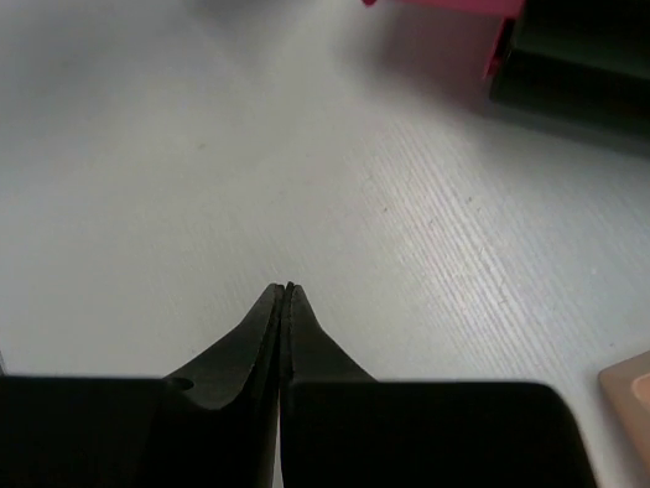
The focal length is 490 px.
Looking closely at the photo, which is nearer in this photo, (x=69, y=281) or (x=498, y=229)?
(x=498, y=229)

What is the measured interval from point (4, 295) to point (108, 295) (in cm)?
8.7

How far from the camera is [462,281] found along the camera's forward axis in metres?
0.306

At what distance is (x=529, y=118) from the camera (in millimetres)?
317

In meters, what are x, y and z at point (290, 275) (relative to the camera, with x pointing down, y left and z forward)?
(0.021, 0.023, 0.322)

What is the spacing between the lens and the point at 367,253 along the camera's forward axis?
0.317 metres

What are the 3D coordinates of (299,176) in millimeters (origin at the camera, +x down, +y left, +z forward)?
(-46, 18, 333)

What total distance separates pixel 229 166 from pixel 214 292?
9.0 centimetres

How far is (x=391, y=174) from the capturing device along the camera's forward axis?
0.324 meters

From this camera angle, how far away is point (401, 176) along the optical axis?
1.059ft

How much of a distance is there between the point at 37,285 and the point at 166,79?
7.12 inches

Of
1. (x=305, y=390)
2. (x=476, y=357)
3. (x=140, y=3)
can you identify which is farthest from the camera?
(x=140, y=3)

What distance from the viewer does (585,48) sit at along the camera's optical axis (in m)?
0.223

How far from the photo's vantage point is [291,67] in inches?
13.68

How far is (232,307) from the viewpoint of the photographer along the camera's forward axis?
32.4cm

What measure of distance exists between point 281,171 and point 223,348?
25.2cm

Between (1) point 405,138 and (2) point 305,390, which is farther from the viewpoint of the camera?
(1) point 405,138

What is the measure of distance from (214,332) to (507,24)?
0.830 feet

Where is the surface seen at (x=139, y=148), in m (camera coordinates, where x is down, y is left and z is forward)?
(-0.071, 0.138, 0.355)

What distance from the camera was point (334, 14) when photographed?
0.350m

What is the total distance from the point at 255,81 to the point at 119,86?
110mm

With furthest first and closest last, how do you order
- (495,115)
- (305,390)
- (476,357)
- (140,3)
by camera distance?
(140,3), (495,115), (476,357), (305,390)
